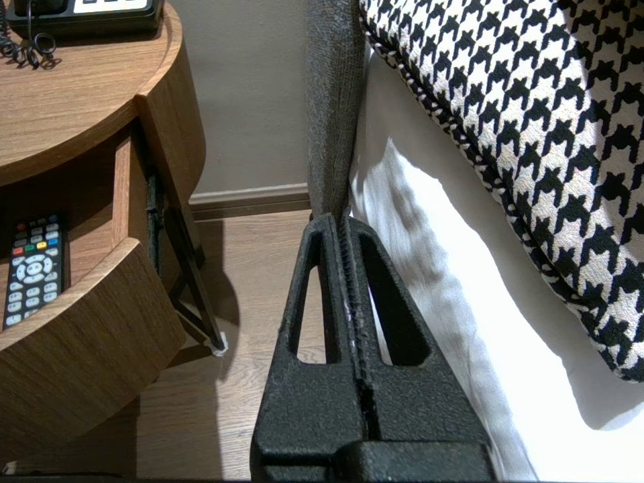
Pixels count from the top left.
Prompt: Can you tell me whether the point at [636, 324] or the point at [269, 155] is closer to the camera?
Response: the point at [636, 324]

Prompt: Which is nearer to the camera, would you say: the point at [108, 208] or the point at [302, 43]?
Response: the point at [108, 208]

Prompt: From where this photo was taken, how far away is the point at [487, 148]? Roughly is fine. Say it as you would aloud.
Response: ten inches

